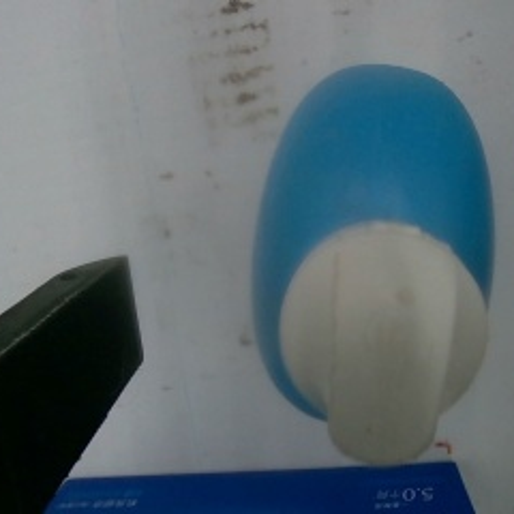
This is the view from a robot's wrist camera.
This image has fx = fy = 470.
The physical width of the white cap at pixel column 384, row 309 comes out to 3.1 centimetres.
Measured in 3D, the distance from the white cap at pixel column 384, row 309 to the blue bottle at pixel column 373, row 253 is 0.9 centimetres.
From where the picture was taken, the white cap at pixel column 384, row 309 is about 6.6 centimetres away.
